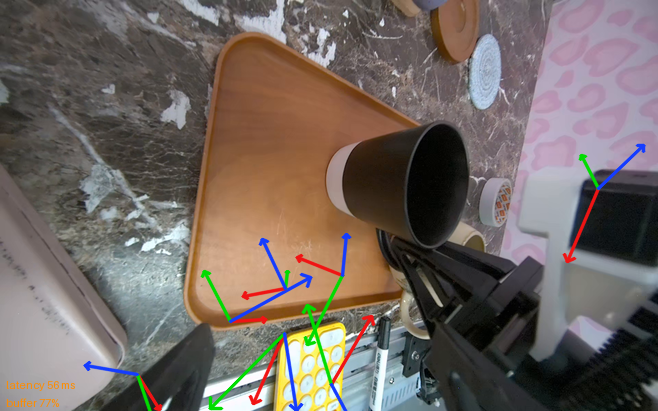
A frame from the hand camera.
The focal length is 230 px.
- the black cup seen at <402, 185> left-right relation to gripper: right
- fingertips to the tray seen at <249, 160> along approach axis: 126 millimetres
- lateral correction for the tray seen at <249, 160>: left
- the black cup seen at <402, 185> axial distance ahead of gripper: 77 millimetres
